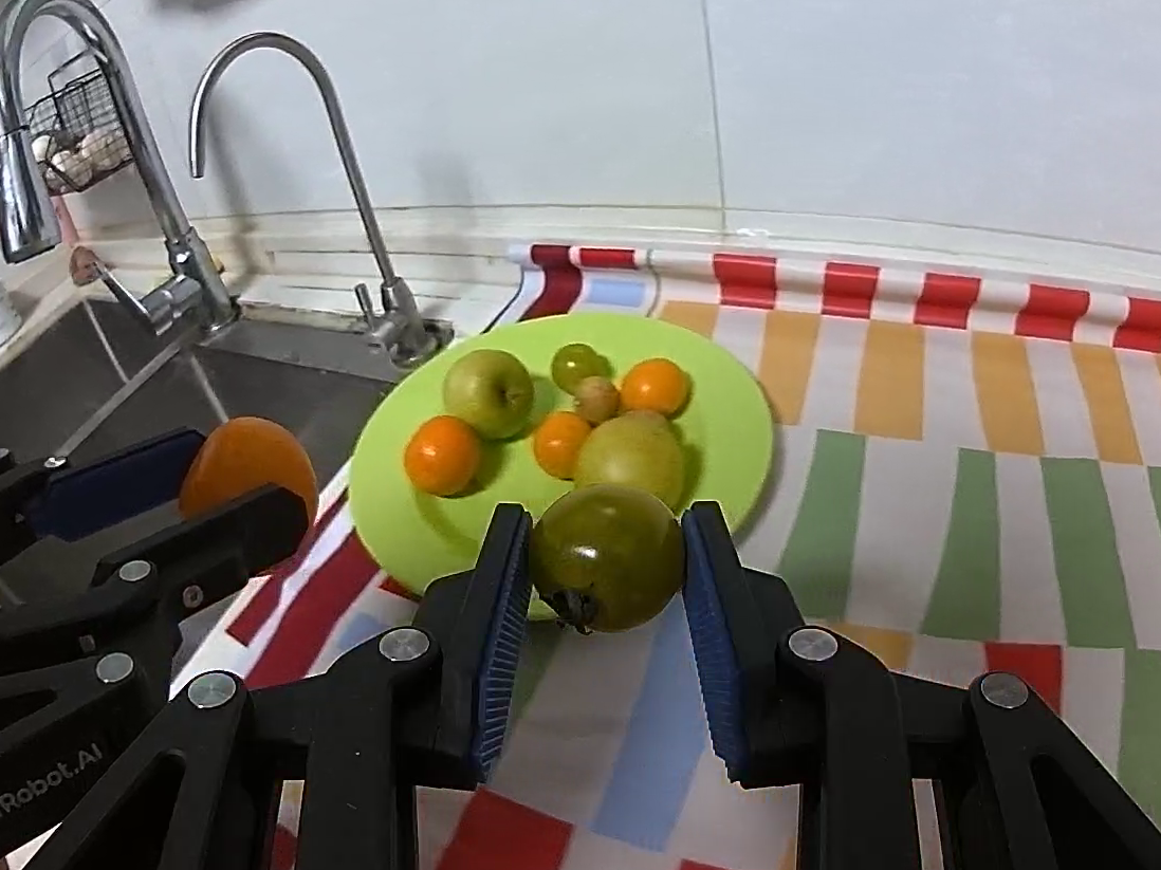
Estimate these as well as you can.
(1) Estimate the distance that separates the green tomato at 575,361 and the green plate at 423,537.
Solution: ~13.3 centimetres
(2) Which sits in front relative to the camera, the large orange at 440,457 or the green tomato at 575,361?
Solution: Looks like the large orange.
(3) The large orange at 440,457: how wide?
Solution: Roughly 3.7 centimetres.
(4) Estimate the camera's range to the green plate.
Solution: About 29.0 centimetres from the camera.
